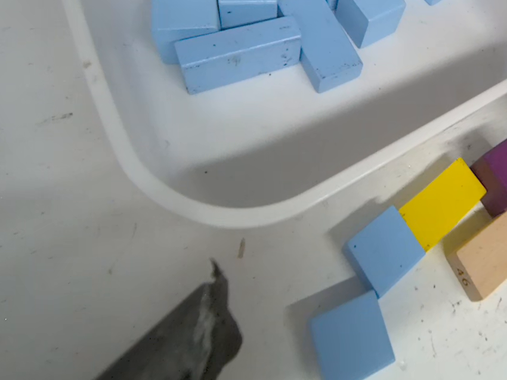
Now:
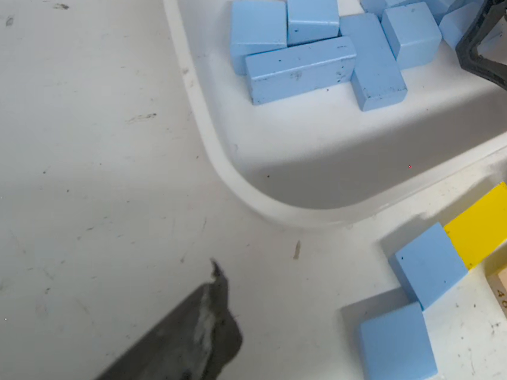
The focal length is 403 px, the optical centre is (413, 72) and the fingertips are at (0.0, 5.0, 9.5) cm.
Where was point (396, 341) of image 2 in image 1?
[351, 332]
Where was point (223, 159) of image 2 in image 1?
[138, 164]
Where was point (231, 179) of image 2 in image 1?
[148, 186]
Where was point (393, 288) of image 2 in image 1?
[348, 278]
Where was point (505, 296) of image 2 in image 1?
[465, 274]
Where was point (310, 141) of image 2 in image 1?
[254, 129]
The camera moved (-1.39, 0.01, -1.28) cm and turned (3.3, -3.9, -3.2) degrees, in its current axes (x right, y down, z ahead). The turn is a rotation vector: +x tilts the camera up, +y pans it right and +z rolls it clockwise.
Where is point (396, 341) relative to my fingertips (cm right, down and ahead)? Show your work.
In image 1: (351, 332)
Lens distortion: small
With the camera's turn undone = (351, 332) rotated by (-3.3, 3.9, 3.2) degrees = (361, 360)
Disparity in x = 361 - 396 = -35 px
Pixels from centre = 361 - 413 = -52 px
Depth = (focal length · move right - pixels from centre · move ahead) / disparity = (403 · (-1.39) - (-52) · (-1.28)) / (-35) = (-560.17 - 66.56) / (-35) = -626.73 / (-35) = 17.9 cm
Right of the camera ≈ -0.8 cm
Down from the camera ≈ 11.2 cm
From the fingertips = (right, down, depth) - fingertips = (-0.8, 11.2, 17.9) - (0.0, 5.0, 9.5) = (-0.8, 6.2, 8.4) cm
Is that point where the fingertips would close? no
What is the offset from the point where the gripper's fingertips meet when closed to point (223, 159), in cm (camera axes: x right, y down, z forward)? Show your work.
In image 1: (138, 164)
Lens distortion: small
With the camera's turn undone = (138, 164) rotated by (-3.3, 3.9, 3.2) degrees = (168, 170)
Disparity in x = 168 - 223 = -55 px
Pixels from centre = 168 - 413 = -245 px
Depth = (focal length · move right - pixels from centre · move ahead) / disparity = (403 · (-1.39) - (-245) · (-1.28)) / (-55) = (-560.17 - 313.6) / (-55) = -873.77 / (-55) = 15.9 cm
Right of the camera ≈ -7.5 cm
Down from the camera ≈ 3.2 cm
From the fingertips = (right, down, depth) - fingertips = (-7.5, 3.2, 15.9) - (0.0, 5.0, 9.5) = (-7.5, -1.8, 6.4) cm
Is that point where the fingertips would close? no
